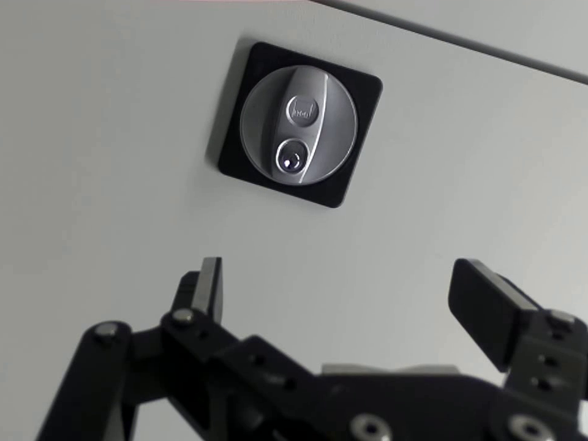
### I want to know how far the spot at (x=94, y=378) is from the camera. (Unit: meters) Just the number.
0.087

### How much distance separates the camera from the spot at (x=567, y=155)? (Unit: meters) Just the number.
0.291

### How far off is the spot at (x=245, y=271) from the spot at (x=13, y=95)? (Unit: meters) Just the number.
0.196

